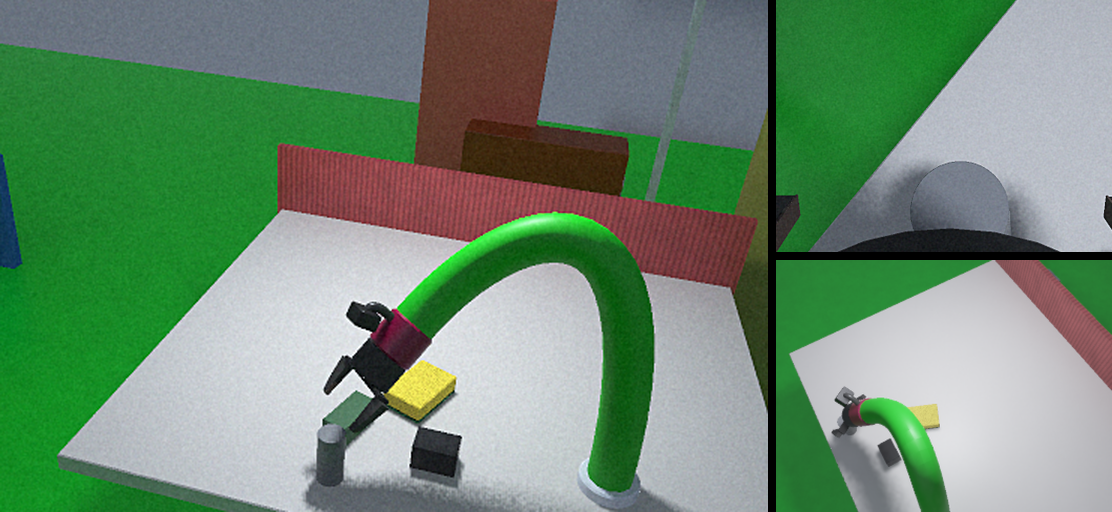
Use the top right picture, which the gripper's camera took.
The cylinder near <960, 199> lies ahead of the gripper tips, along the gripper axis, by 3 cm.
